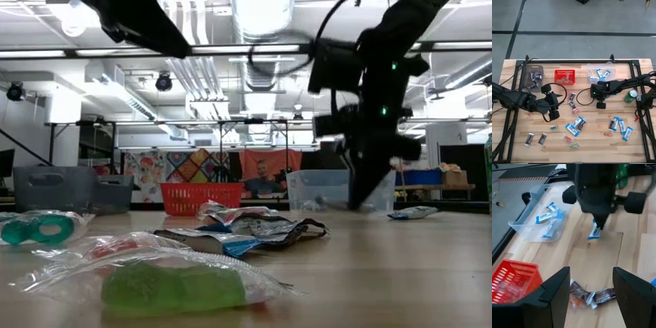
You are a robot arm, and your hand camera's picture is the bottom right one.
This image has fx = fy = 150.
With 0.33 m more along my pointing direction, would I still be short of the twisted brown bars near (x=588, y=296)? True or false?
false
